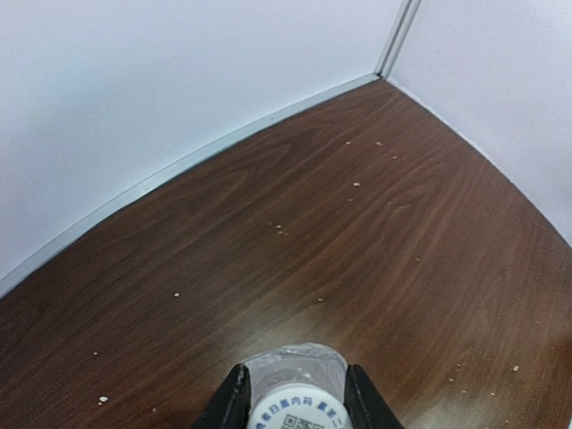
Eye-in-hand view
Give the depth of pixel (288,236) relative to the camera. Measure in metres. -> approximately 0.357 metres
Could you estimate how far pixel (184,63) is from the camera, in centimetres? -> approximately 29.2 centimetres
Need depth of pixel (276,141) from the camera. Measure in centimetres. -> approximately 43.9 centimetres
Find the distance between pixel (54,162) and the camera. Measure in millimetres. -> approximately 243 millimetres
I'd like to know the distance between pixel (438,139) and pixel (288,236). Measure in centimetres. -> approximately 38.3 centimetres
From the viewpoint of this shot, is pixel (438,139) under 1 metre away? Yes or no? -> yes
